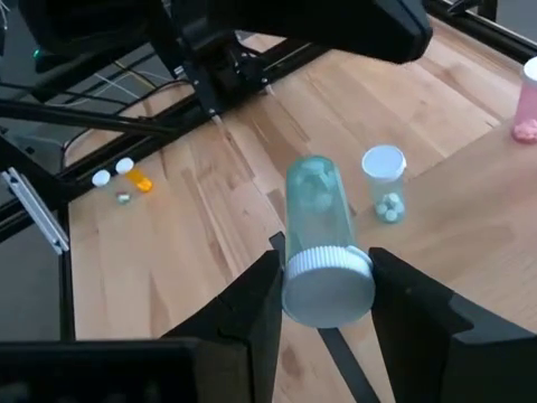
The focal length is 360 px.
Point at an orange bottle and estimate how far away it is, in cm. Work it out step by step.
Location: (125, 168)
Endpoints: (119, 161), (149, 191)
Size in the image = sqrt((149 - 119)**2 + (191 - 161)**2) = 42 px
True size ~ 6.6 cm
Distance from the camera = focal length * true size / size in the image = 360 * 6.6 / 42 = 56.6 cm
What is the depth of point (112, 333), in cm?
46.5
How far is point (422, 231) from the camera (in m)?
0.260
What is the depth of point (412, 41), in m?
0.099
